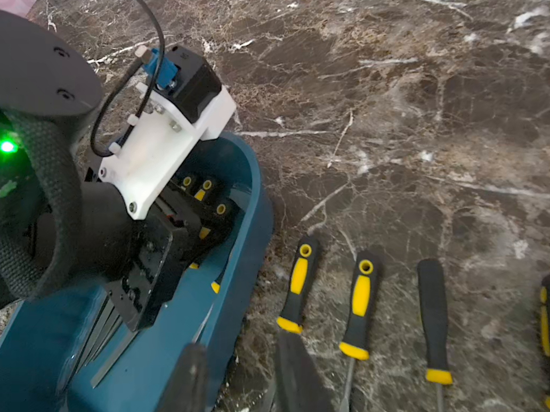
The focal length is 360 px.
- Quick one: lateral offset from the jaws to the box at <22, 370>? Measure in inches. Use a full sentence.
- The TCP must translate sideways to align with the box at <22, 370>, by 6.3 in left.
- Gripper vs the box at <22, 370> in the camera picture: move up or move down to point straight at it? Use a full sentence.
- To point right at the box at <22, 370>, the image-frame shift for the gripper is down.
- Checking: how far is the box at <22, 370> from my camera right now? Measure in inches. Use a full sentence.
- Along the camera's viewing axis, the box at <22, 370> is 10.9 in out.
